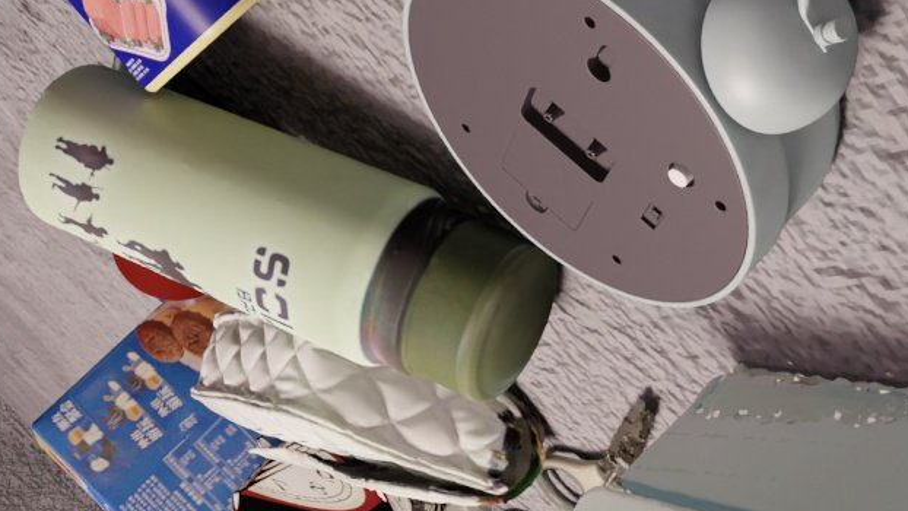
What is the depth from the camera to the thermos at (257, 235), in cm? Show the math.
Opposite edges: (27, 130), (541, 337)
Real size parallel to the image plane ≈ 23.2 cm
Apparent size = sqrt((541 - 27)^2 + (337 - 130)^2) = 554 px
Focal length ≈ 1340 px
Distance = focal length * real size / apparent size = 1340 * 23.2 / 554 = 56.1 cm
